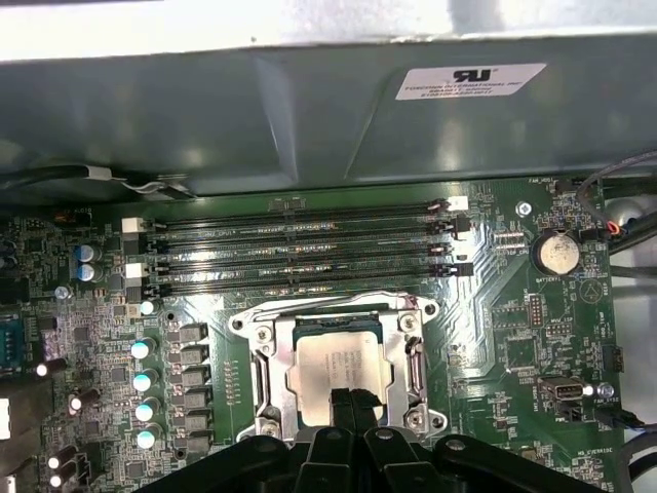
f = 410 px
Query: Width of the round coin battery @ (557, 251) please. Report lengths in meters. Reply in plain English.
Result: 0.023 m or so.
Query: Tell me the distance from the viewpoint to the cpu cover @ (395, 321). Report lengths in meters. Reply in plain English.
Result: I'd estimate 0.195 m.
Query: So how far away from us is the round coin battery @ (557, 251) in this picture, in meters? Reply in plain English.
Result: That's 0.199 m.
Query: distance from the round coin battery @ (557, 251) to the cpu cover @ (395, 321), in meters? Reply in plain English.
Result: 0.088 m or so.
